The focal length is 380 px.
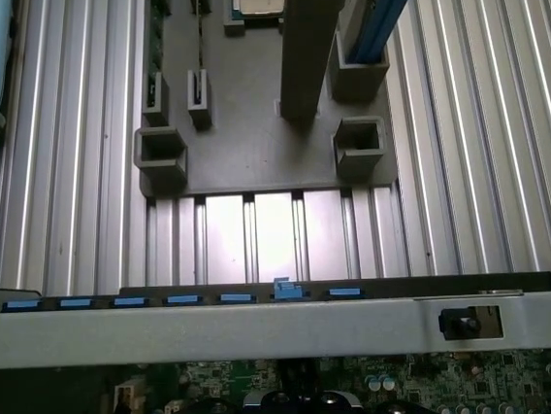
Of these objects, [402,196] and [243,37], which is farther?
[243,37]

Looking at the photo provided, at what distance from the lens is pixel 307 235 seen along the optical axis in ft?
0.992

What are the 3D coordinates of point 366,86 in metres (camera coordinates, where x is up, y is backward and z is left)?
(0.096, -0.311, -0.073)

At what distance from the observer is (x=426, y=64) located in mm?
345

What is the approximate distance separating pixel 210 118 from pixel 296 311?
0.742 feet

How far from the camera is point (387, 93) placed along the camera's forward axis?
334mm

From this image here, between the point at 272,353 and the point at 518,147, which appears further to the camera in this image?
the point at 518,147

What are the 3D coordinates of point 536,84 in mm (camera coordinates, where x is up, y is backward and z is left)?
(108, -341, -229)

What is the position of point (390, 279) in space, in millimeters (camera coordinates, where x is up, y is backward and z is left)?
(-53, -277, -83)

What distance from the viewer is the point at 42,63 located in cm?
34.1

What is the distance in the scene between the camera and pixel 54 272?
29.2cm

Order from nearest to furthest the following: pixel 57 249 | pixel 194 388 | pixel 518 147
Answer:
pixel 194 388 < pixel 57 249 < pixel 518 147

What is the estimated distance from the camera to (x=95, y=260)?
295 mm

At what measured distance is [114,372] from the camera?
249mm

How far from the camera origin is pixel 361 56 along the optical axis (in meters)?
0.286

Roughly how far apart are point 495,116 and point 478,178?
6.1 centimetres

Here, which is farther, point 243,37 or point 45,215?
point 243,37

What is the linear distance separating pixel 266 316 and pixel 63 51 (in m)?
0.343

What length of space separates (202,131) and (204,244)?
0.093 meters

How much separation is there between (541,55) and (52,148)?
0.437m

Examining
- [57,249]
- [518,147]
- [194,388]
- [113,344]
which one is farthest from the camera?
[518,147]

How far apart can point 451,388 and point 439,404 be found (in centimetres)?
1.4

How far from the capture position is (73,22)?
35.2 cm
